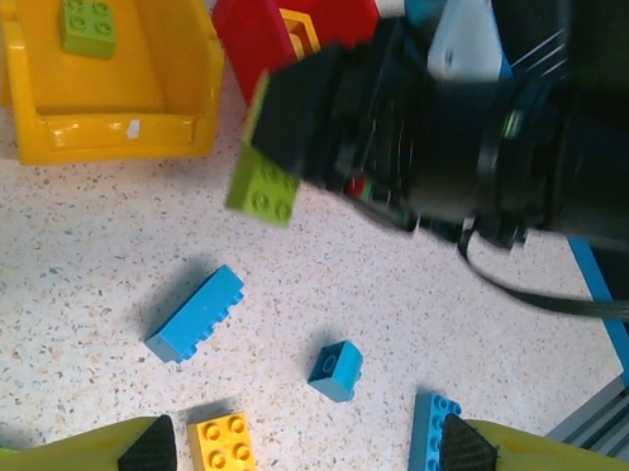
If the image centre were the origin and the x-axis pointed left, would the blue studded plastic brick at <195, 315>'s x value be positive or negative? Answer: positive
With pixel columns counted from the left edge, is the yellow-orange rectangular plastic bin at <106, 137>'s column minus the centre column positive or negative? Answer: negative
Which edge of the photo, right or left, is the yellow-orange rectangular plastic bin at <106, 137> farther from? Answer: right
